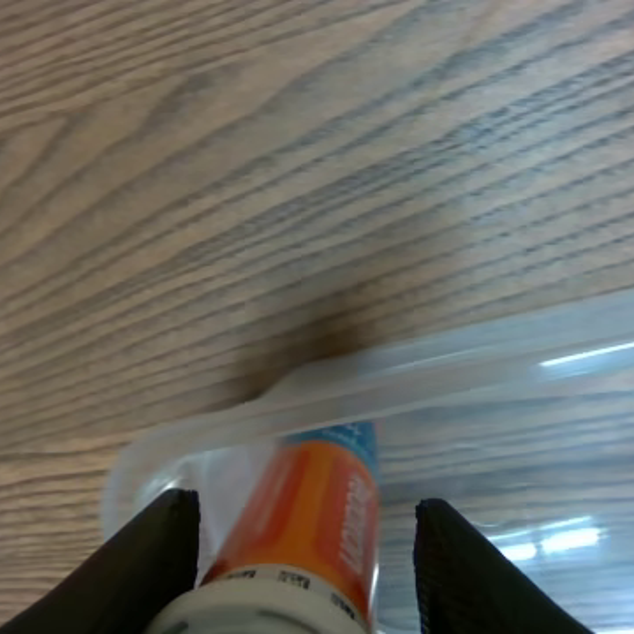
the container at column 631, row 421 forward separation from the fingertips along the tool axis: 78 millimetres
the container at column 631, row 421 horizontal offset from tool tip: right by 105 millimetres
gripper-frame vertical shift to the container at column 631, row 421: down by 37 millimetres
